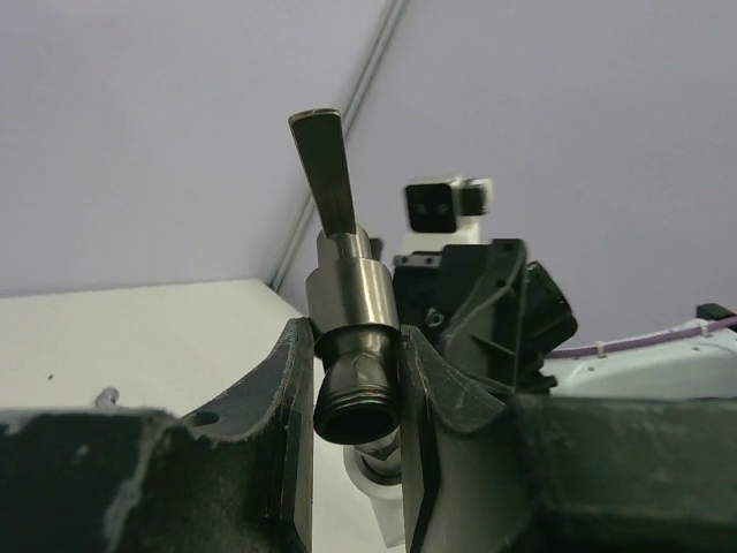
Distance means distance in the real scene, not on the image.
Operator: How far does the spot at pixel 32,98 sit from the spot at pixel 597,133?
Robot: That's roughly 81.7 cm.
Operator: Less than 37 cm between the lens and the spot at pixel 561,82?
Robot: no
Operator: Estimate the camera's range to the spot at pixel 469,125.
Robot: Looks like 86.2 cm.
